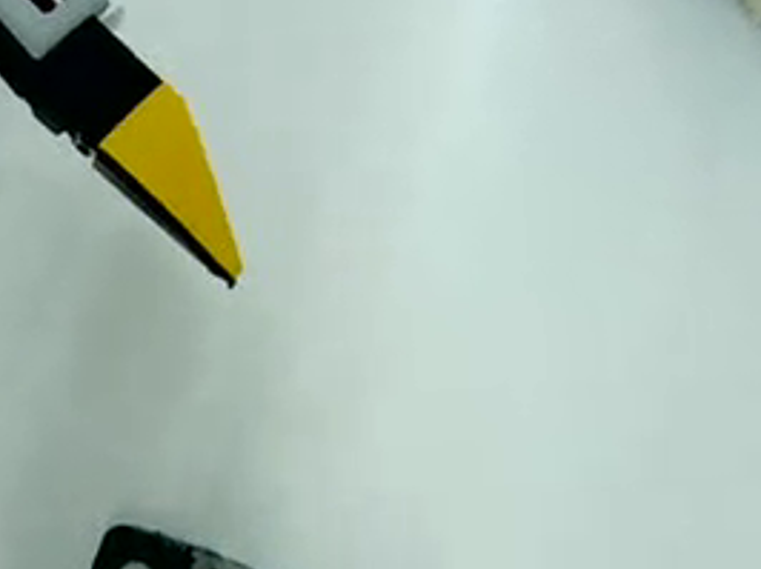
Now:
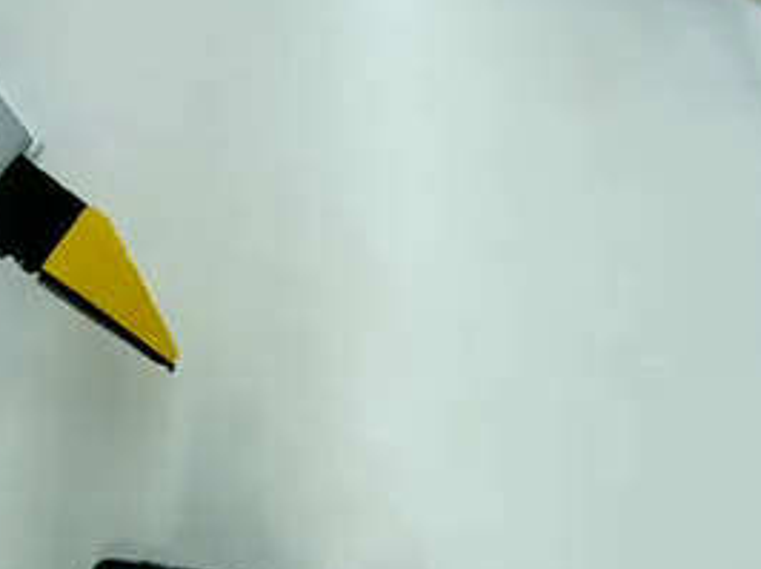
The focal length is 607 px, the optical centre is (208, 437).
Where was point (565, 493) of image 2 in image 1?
[575, 533]
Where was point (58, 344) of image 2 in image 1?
[98, 287]
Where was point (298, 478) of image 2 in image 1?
[324, 471]
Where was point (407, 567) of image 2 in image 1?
out of view
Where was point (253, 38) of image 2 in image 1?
[347, 12]
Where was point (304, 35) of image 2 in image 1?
[399, 21]
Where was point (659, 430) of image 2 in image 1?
[673, 489]
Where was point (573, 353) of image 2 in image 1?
[608, 397]
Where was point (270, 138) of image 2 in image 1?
[350, 117]
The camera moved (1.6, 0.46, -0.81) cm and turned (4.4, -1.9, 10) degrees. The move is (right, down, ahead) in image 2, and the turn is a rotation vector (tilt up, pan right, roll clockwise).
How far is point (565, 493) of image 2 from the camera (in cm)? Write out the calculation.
Same point in image 1: (575, 533)
Lens distortion: too large to triangulate
Depth ≈ 18.5 cm
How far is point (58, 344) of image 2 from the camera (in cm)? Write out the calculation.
Same point in image 1: (98, 287)
Lens distortion: small
Corrected for the turn = (98, 287) rotated by (-4.4, 1.9, -10) degrees = (100, 355)
Disparity in x = 100 - 58 = 42 px
Pixels from centre = 100 - 208 = -108 px
Depth = (focal length * move right - pixels from centre * move ahead) / disparity = (607 * 1.6 - (-108) * (-0.81)) / 42 = (971.2 - 87.48) / 42 = 883.72 / 42 = 21.0 cm
